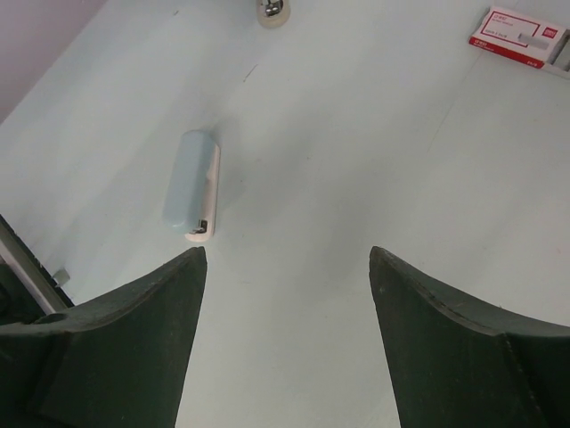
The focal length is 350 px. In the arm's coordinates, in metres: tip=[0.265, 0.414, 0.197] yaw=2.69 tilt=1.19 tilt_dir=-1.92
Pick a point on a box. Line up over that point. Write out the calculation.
Box: pixel (533, 42)
Spot straight below the gripper: (335, 288)
Error right in the picture: about 0.189 m
Error up in the picture: about 0.211 m
Picture right, in the arm's axes = (cos(yaw), sin(yaw)) = (cos(2.69), sin(2.69)) = (-0.900, 0.436)
Picture up, in the arm's axes = (-sin(yaw), cos(yaw)) = (-0.436, -0.900)
Move = error right * picture right + error up * picture up = 0.189 * (-0.900, 0.436) + 0.211 * (-0.436, -0.900) = (-0.262, -0.107) m
Goal = tip + move = (0.265, 0.414) + (-0.262, -0.107) = (0.003, 0.307) m
Distance to move = sqrt((-0.262)^2 + (-0.107)^2) = 0.283 m
Already lined up (within 0.02 m)? 0.283 >= 0.02, so no
